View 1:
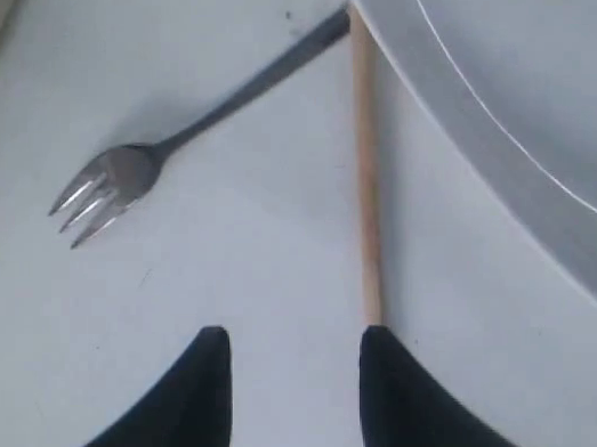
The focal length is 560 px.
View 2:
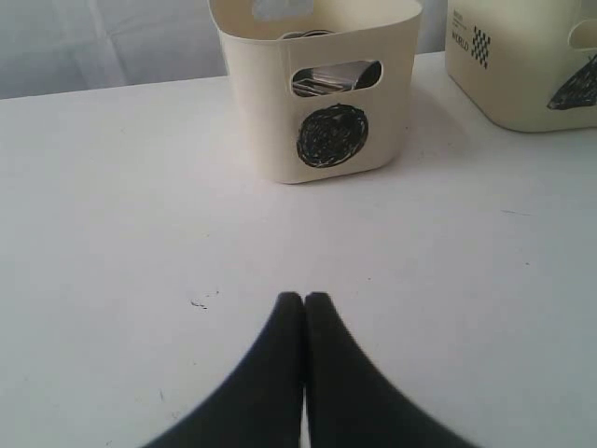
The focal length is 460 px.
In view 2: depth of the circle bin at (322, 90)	389mm
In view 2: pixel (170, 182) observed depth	462mm
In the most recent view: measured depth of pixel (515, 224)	376mm
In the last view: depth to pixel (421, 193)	421mm
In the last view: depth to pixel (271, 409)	68mm
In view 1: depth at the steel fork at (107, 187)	221mm
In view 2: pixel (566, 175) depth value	427mm
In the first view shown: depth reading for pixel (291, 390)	206mm
